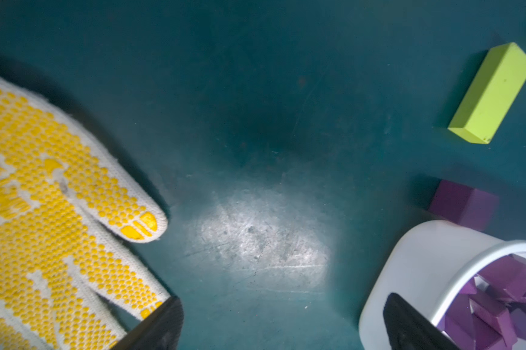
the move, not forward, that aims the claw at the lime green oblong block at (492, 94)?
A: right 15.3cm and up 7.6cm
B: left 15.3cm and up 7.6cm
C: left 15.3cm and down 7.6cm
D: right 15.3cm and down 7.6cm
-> A
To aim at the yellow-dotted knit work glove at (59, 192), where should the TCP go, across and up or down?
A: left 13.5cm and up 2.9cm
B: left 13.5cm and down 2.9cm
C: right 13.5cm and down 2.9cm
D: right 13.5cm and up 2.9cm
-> A
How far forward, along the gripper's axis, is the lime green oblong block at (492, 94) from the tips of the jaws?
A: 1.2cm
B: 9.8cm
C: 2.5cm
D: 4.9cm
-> B
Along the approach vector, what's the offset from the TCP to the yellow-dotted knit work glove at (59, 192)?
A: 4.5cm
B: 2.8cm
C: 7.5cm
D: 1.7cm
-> A
